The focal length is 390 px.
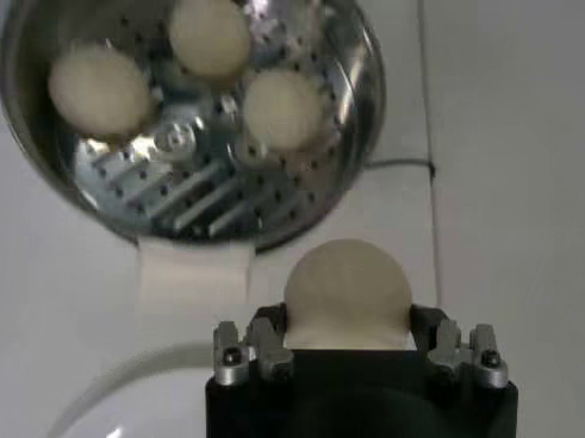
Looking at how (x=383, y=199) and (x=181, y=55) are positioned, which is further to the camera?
(x=383, y=199)

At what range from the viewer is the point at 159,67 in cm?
38.7

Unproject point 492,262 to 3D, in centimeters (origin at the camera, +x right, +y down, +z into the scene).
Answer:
(29.1, 6.3, 53.9)

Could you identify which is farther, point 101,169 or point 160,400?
point 160,400

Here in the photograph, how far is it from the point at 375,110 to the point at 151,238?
0.682 ft

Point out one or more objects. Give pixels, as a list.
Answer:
- steamer (349, 131)
- held baozi (347, 295)

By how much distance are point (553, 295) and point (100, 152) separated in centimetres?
61.0

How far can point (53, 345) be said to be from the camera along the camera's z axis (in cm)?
45.8

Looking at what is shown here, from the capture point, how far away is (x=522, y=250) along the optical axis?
21.65 inches

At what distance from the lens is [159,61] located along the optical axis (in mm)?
388

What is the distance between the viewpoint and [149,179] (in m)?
0.363

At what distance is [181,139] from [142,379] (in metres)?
0.268

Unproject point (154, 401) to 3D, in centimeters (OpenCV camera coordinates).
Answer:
(-15.3, 20.4, 44.8)

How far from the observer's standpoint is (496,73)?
614 millimetres

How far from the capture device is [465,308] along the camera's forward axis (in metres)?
0.515

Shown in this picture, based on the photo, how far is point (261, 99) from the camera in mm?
356

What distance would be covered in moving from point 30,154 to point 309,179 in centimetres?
21.6

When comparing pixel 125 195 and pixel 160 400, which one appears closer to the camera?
pixel 125 195
